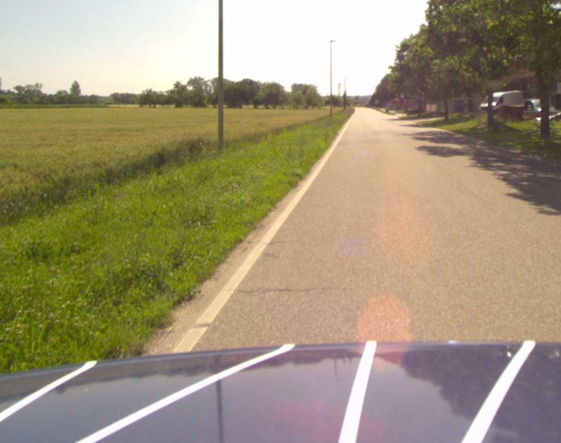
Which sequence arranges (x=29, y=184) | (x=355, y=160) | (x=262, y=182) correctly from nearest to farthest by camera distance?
(x=29, y=184) → (x=262, y=182) → (x=355, y=160)

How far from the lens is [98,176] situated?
925 cm

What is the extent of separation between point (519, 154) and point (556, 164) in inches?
110

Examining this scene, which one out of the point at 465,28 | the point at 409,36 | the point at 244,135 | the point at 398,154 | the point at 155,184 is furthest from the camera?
the point at 409,36

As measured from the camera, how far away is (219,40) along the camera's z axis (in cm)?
1262

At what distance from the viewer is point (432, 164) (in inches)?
483

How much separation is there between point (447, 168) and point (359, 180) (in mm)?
2834

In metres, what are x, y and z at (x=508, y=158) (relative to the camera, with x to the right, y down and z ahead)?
(7.11, -1.81, 13.52)

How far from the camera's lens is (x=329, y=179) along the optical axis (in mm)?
10825

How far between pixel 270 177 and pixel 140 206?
342cm

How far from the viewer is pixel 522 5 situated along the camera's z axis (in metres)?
9.11

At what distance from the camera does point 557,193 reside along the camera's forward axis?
8096mm

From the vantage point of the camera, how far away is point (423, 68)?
36.5 metres

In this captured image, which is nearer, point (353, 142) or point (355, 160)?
point (355, 160)

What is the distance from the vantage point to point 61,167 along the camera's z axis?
997 centimetres

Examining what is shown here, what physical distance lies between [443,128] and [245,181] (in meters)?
23.4

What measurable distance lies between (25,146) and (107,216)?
1138 centimetres

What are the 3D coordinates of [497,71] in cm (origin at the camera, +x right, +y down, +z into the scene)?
(1213, -810, 2340)

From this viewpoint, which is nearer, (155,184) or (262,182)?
(262,182)

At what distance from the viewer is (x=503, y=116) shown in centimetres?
2774

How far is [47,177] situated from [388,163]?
26.2 feet

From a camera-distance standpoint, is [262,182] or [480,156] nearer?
[262,182]

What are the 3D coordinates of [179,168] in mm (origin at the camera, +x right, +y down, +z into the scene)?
(-2370, -1360, 12250)
